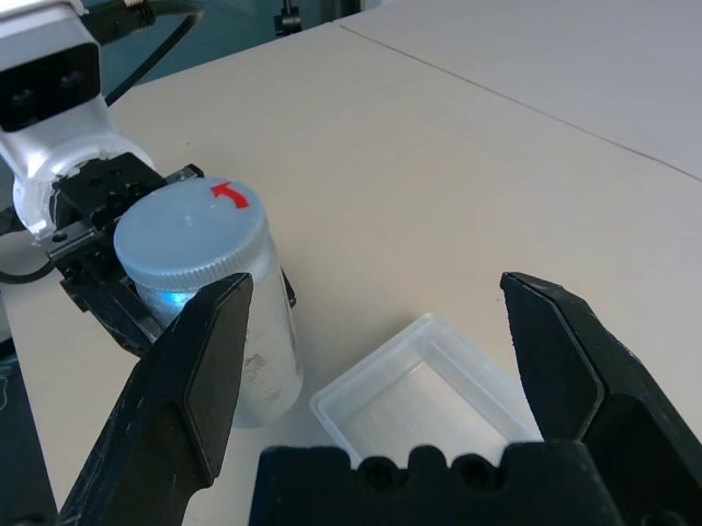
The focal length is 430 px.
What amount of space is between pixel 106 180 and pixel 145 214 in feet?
0.17

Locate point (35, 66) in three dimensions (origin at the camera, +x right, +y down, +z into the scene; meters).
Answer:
(-0.114, -0.073, 0.158)

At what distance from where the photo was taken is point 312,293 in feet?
1.23

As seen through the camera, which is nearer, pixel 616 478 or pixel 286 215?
pixel 616 478

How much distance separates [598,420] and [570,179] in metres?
0.44

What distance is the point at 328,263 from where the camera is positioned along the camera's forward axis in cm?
39.9

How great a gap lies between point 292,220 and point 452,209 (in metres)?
0.16

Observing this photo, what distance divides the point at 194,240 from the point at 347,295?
0.24m

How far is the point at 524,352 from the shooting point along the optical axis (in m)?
0.11

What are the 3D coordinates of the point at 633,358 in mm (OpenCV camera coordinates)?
(56, 19, 82)

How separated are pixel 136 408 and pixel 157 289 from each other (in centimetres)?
6.5

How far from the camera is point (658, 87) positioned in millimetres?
579

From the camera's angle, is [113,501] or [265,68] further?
[265,68]

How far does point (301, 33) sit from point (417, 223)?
23.03 inches

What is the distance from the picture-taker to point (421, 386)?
0.31 meters

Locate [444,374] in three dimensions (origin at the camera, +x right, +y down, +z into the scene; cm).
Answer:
(7.3, 8.1, 31.1)

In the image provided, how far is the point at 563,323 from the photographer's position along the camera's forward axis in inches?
3.67

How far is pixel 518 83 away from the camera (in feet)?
2.02

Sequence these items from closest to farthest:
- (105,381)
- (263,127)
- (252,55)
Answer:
(105,381)
(263,127)
(252,55)

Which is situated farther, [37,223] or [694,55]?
[694,55]

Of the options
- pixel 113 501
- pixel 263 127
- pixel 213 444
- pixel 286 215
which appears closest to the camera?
pixel 113 501

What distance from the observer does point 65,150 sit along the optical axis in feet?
0.63

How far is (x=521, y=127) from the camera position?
53.3cm
